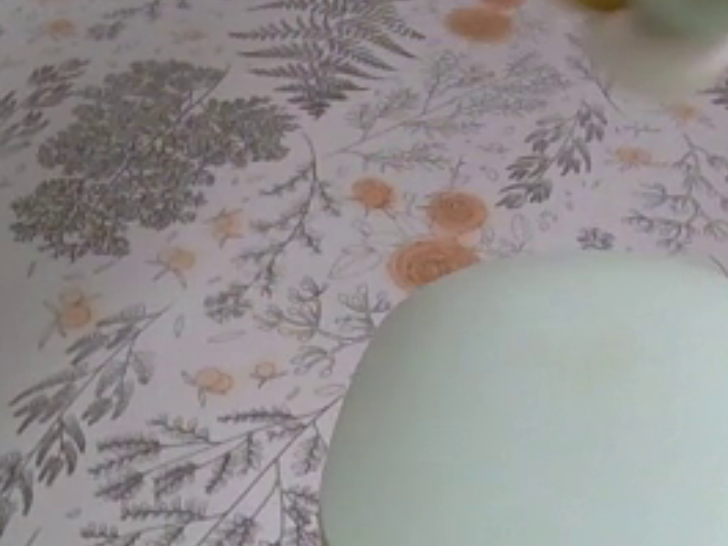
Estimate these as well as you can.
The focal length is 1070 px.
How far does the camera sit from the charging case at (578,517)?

72 mm or so.

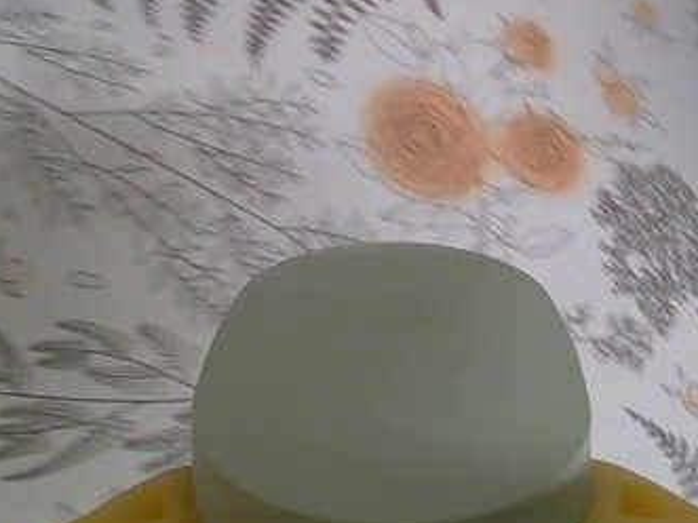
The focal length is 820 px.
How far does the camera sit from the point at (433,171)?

246 mm or so.

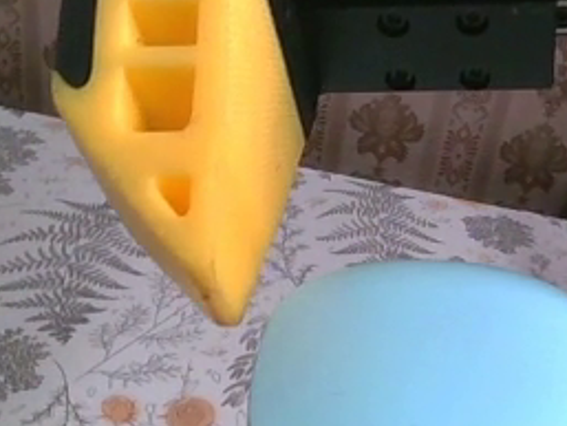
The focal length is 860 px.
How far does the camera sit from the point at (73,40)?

130 mm or so.

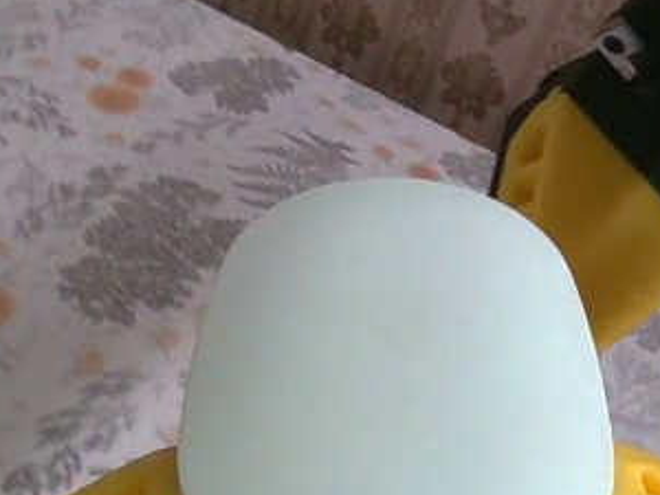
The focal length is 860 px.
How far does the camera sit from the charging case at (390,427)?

74 mm or so.

